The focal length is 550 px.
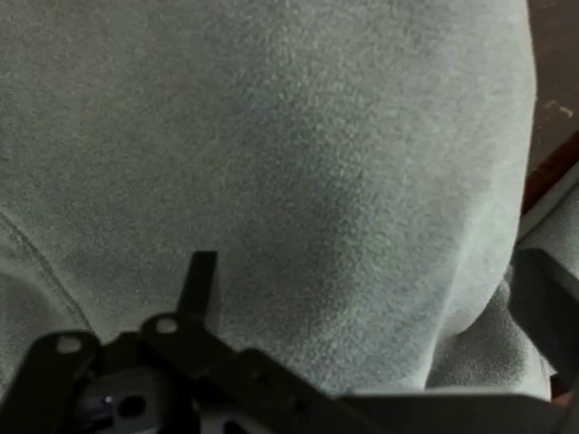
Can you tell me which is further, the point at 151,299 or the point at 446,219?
the point at 151,299

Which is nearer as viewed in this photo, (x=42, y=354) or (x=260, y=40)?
(x=42, y=354)

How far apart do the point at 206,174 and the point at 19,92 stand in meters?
0.079

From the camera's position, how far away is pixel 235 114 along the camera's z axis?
0.496 ft

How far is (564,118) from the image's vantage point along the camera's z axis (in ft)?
0.927

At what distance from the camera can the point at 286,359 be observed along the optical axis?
0.155 m

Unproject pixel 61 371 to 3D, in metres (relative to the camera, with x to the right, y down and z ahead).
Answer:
(-0.041, 0.028, 0.098)

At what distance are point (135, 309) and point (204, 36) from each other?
91 millimetres

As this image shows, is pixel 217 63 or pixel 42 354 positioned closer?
pixel 42 354

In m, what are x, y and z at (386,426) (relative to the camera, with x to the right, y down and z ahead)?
(0.015, 0.033, 0.089)

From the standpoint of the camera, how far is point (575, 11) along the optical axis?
0.258 m

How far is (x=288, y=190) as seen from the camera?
151 millimetres

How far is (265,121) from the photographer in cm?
14.8

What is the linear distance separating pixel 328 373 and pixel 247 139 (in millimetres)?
69

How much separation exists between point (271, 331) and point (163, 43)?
0.089m

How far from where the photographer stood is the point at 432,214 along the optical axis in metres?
0.154

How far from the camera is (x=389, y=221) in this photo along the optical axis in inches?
5.90

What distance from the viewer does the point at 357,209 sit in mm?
147

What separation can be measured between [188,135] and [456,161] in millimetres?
77

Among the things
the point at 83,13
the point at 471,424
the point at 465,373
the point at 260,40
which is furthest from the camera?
the point at 465,373

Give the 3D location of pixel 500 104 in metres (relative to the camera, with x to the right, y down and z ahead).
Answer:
(0.059, -0.032, 0.156)

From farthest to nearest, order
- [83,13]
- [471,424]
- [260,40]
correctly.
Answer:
[83,13], [260,40], [471,424]

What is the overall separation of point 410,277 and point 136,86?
0.099 m
